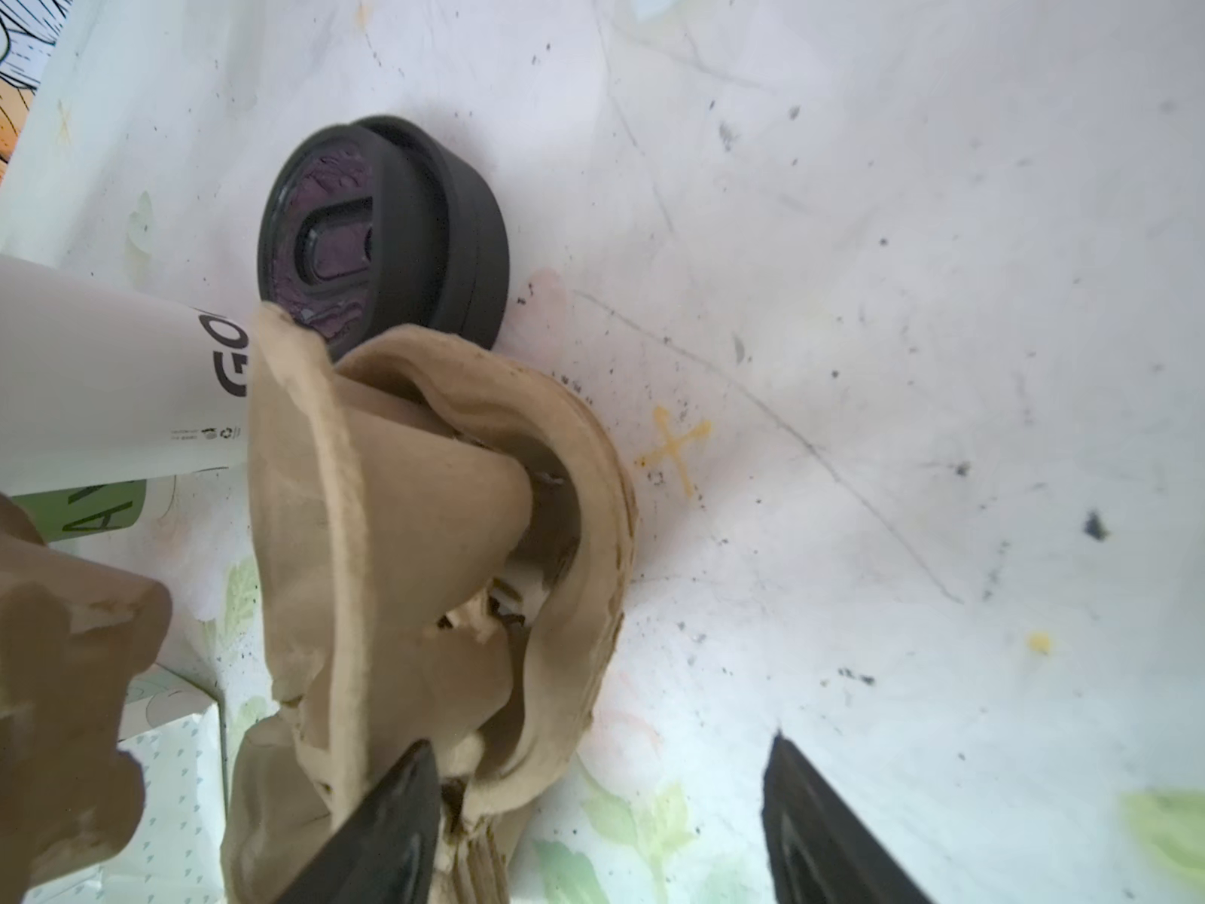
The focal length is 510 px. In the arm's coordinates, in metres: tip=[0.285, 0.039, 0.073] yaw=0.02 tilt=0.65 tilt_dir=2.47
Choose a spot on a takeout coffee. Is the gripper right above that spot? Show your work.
Takeout coffee: at (71, 384)
Going straight down, the gripper lands at: (704, 645)
Gap right in the picture ≈ -0.190 m
Gap up in the picture ≈ 0.075 m
Picture right, in the arm's axes = (cos(yaw), sin(yaw)) = (cos(0.02), sin(0.02)) = (1.000, 0.020)
Picture up, in the arm's axes = (-sin(yaw), cos(yaw)) = (-0.020, 1.000)
Move = gap right × picture right + gap up × picture up = -0.190 × (1.000, 0.020) + 0.075 × (-0.020, 1.000) = (-0.192, 0.071) m
Goal = tip + move = (0.285, 0.039) + (-0.192, 0.071) = (0.093, 0.110) m
Distance to move = √((-0.192)² + 0.071²) = 0.205 m
Lined up (within 0.02 m)? 0.205 ≥ 0.02, so no
